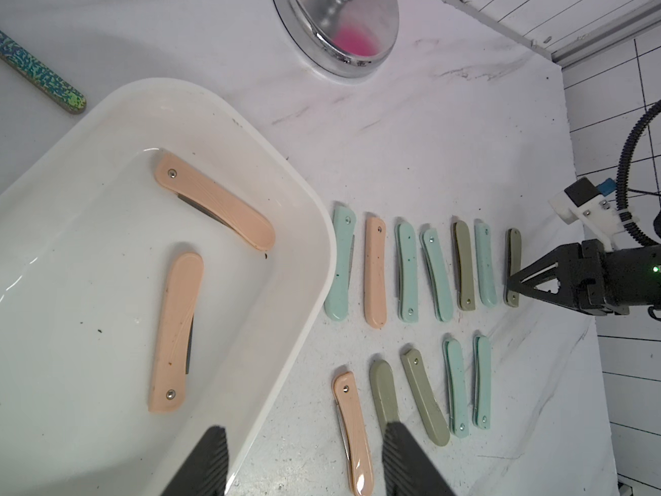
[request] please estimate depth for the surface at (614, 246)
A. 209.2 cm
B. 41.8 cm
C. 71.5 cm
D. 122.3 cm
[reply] B. 41.8 cm
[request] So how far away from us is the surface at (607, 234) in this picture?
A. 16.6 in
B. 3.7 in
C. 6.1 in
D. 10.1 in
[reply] A. 16.6 in
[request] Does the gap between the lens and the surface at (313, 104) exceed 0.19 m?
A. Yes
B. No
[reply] A. Yes
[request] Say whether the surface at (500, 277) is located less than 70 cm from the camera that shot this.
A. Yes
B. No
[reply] A. Yes
